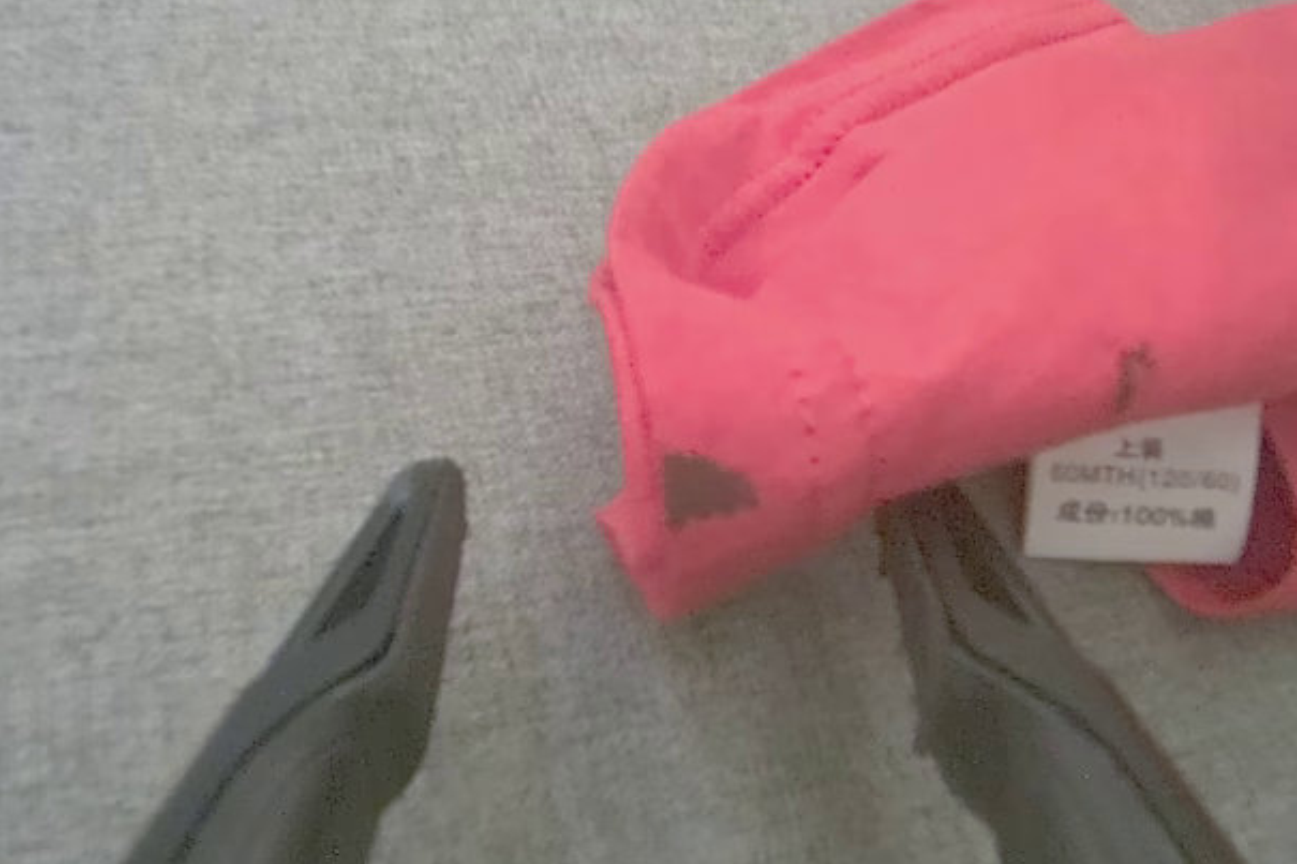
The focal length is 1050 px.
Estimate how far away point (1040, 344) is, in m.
0.088
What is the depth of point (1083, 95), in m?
0.135
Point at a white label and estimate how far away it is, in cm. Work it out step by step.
Pixel: (1145, 487)
Opposite edges: (1030, 484), (1253, 484)
Apparent span = 1253 - 1030 = 223 px
Real span ≈ 2.5 cm
Distance from the camera = focal length * real span / apparent span = 1050 * 2.5 / 223 = 11.8 cm
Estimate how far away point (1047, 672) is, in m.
0.078
